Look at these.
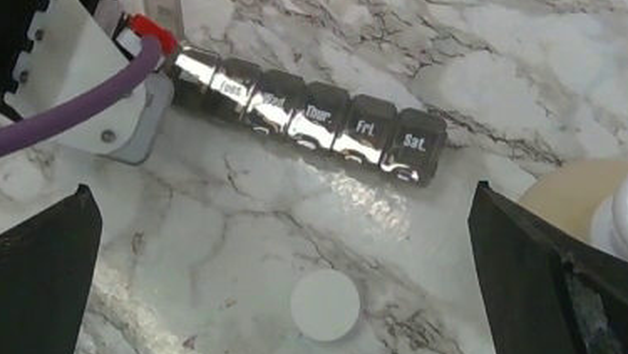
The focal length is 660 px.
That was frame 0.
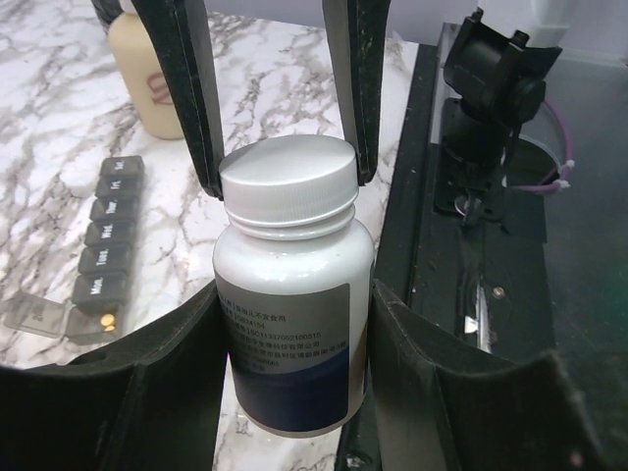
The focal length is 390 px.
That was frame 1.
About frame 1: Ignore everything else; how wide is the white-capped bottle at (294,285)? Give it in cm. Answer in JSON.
{"estimate_cm": 4.4}
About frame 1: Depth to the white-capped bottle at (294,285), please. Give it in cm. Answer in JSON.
{"estimate_cm": 10.0}
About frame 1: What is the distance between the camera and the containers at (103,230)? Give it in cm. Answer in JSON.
{"estimate_cm": 34.5}
